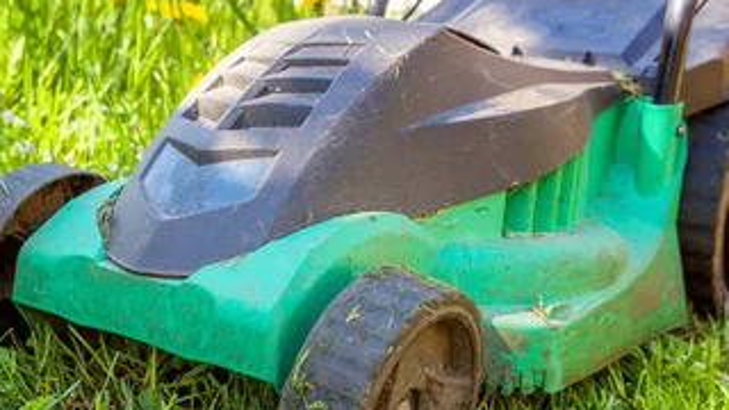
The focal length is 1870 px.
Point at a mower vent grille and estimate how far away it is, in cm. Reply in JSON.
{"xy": [269, 85], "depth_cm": 134.1}
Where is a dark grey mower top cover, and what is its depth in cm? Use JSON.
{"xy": [345, 135], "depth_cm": 128.6}
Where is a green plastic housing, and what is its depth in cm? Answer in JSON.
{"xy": [493, 251], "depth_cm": 136.1}
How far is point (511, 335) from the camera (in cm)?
131.2
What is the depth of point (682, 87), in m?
1.55
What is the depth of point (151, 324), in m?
1.27
